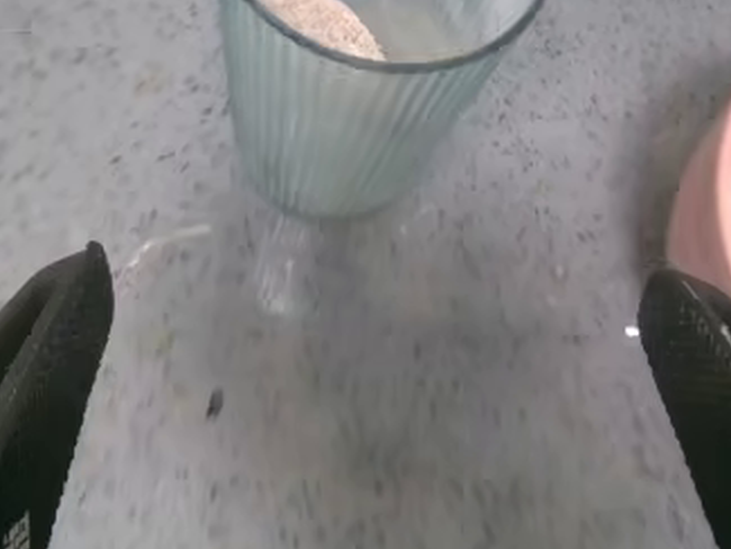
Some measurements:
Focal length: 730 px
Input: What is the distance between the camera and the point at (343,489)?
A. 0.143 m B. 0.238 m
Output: B
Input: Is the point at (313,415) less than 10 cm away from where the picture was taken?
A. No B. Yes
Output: A
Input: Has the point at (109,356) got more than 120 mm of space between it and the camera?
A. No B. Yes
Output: B
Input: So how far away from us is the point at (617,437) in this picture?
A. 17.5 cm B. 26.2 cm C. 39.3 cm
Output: B
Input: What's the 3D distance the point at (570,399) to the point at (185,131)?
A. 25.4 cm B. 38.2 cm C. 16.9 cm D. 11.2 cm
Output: C
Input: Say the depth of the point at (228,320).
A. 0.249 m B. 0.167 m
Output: A
